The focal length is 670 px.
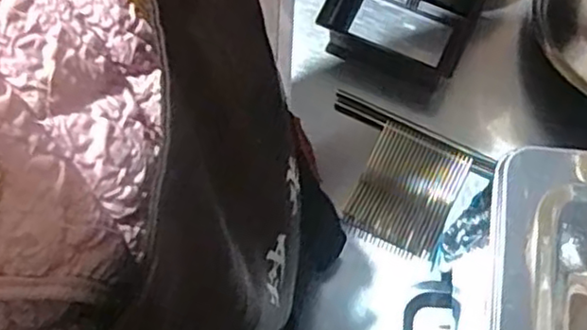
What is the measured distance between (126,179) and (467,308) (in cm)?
49.1

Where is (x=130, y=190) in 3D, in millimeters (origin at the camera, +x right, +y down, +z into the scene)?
(-49, 8, 204)

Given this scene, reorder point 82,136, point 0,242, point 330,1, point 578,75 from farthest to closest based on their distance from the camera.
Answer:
1. point 330,1
2. point 578,75
3. point 82,136
4. point 0,242

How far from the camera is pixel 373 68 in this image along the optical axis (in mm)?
710

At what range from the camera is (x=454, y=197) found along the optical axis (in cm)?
66.5

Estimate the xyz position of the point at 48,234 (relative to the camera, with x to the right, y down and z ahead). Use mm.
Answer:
(-63, 18, 174)

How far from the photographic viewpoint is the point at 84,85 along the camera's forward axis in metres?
0.192

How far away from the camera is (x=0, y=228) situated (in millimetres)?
162

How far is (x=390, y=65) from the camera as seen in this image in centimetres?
69.6

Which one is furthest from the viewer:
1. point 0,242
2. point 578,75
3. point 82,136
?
point 578,75

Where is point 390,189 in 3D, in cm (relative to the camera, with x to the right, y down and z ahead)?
(9.9, 2.5, 67.8)

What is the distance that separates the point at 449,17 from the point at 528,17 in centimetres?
8.9

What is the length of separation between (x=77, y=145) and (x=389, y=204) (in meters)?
0.514

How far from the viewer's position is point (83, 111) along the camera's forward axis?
193 millimetres

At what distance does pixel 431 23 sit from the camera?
0.729m

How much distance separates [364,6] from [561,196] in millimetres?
442

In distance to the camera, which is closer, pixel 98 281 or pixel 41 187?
pixel 41 187

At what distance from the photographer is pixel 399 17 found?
0.739m

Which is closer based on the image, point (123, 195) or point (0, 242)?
point (0, 242)

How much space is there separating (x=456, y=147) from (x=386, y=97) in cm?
10.9

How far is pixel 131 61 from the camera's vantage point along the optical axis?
217 millimetres

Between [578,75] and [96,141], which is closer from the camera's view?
[96,141]

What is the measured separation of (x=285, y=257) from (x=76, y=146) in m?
0.167
